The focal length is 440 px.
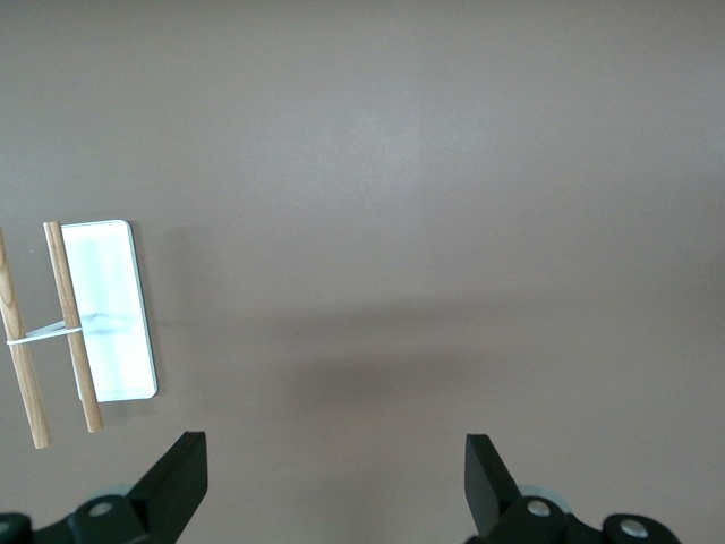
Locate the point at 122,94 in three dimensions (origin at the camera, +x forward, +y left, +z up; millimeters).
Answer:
(541, 302, 227)

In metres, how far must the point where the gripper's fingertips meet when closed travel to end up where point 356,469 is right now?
0.484

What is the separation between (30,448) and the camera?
61.5cm

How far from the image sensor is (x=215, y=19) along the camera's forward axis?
524 millimetres

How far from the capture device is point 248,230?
56.0 centimetres

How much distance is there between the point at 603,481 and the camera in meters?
0.594

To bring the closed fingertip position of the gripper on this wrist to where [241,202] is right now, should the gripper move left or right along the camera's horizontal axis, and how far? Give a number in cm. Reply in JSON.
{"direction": "left", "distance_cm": 14.7}

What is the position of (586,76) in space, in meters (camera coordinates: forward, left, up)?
(0.519, -0.263, 0.239)

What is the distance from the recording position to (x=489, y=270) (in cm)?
55.7

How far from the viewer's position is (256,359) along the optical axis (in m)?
0.585

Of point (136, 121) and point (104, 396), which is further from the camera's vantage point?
point (104, 396)

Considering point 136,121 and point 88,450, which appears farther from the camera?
point 88,450

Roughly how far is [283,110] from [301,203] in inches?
4.51

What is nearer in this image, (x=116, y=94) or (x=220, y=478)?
(x=116, y=94)

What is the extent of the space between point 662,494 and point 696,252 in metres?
0.332

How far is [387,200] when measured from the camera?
549 millimetres

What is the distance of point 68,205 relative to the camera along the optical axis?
56.3cm

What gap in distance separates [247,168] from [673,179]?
1.724 ft

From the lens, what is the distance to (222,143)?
21.46 inches

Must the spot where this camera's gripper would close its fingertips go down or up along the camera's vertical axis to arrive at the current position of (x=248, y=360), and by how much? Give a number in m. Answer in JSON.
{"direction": "down", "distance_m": 0.050}

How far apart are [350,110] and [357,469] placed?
47.4cm

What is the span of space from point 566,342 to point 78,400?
66.5 centimetres

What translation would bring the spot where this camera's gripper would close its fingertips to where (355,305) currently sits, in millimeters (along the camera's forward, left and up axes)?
(406, 4, 25)

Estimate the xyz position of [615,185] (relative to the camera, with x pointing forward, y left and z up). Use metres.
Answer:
(0.536, -0.307, 0.113)

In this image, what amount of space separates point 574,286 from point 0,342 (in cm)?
76.3
